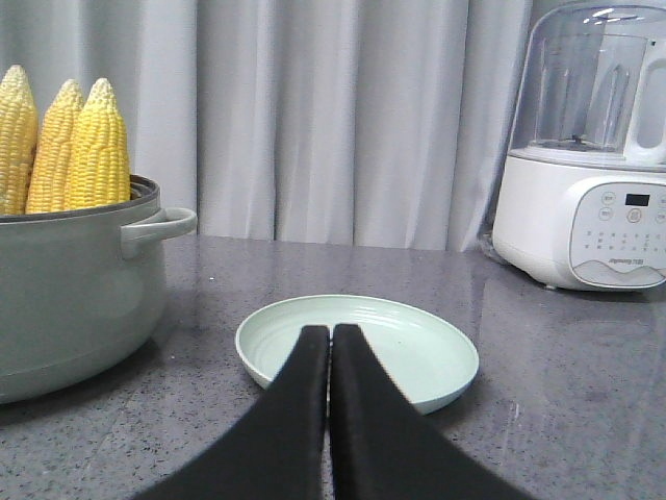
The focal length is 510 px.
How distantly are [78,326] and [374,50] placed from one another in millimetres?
582

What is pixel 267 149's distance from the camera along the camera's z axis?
0.792m

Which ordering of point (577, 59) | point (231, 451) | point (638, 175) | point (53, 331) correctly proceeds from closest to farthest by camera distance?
1. point (231, 451)
2. point (53, 331)
3. point (638, 175)
4. point (577, 59)

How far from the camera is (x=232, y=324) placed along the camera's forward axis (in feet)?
1.664

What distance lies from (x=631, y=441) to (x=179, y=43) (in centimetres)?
71.6

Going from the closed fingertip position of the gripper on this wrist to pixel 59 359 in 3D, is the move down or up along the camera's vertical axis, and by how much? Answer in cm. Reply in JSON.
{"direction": "down", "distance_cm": 5.3}

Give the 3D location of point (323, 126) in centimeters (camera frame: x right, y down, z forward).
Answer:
(-1.5, -16.7, 79.5)

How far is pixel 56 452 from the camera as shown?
1.023 ft

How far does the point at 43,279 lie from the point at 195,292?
0.262 metres

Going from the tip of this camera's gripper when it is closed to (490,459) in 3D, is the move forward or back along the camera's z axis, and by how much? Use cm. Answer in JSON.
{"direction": "forward", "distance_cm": 21.0}

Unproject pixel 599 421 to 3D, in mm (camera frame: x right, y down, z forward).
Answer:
(195, 137, 378)

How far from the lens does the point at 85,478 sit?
0.960 ft

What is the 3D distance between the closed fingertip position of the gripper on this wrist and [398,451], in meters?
0.052

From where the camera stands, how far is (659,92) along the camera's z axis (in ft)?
2.100

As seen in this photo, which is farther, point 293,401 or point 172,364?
point 172,364

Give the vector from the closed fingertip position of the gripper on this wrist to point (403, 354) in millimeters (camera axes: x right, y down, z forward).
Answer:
(61, 75, 326)

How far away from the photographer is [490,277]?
698 millimetres

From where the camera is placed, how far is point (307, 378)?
0.090 metres

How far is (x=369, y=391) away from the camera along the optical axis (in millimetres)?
86

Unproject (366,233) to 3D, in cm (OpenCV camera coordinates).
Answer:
(5.6, 0.0, 83.9)

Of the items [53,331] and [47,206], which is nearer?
[53,331]

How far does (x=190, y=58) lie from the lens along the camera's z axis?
753 millimetres

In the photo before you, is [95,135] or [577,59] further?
[577,59]

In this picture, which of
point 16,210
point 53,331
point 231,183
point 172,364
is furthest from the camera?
point 231,183

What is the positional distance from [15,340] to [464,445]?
294 millimetres

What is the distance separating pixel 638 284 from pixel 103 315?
606mm

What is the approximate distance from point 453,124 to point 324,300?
0.407 meters
